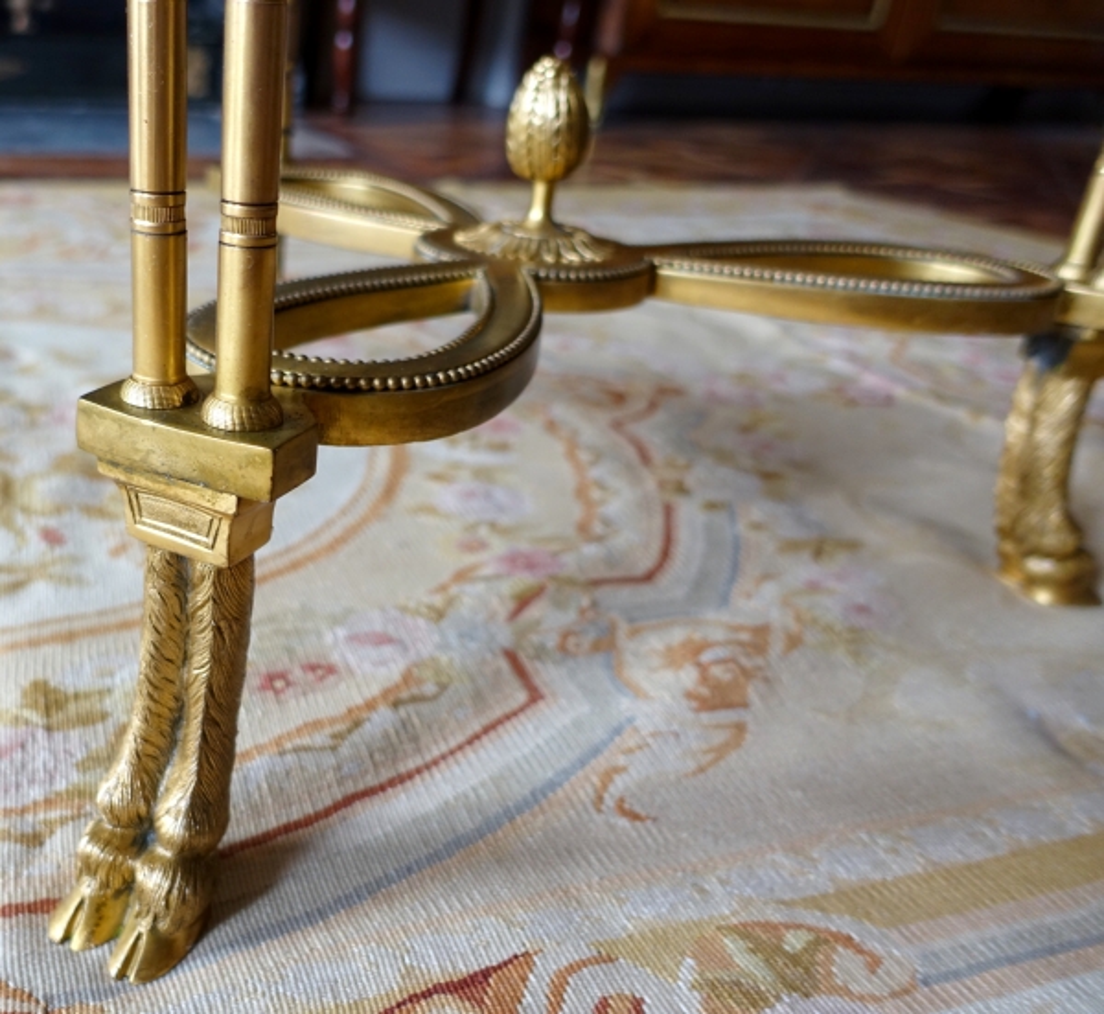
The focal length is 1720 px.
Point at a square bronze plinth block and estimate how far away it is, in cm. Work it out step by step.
Location: (199, 444)
Edges: (78, 426), (315, 462)
Span in the image = √((315 - 78)² + (462 - 426)²) = 240 px
True span ≈ 5.8 cm
Depth = focal length × true span / span in the image = 1720 × 5.8 / 240 = 41.6 cm
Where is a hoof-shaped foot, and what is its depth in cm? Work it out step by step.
Location: (98, 887)
Edges: (74, 950), (120, 829)
Span in the image = √((120 - 74)² + (950 - 829)²) = 129 px
True span ≈ 3.4 cm
Depth = focal length × true span / span in the image = 1720 × 3.4 / 129 = 45.3 cm
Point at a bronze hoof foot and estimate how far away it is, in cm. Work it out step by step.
Location: (162, 915)
Edges: (131, 981), (192, 856)
Span in the image = √((192 - 131)² + (981 - 856)²) = 139 px
True span ≈ 3.7 cm
Depth = focal length × true span / span in the image = 1720 × 3.7 / 139 = 45.8 cm
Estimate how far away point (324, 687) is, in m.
0.575
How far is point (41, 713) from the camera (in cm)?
54.3
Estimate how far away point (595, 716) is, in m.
0.577
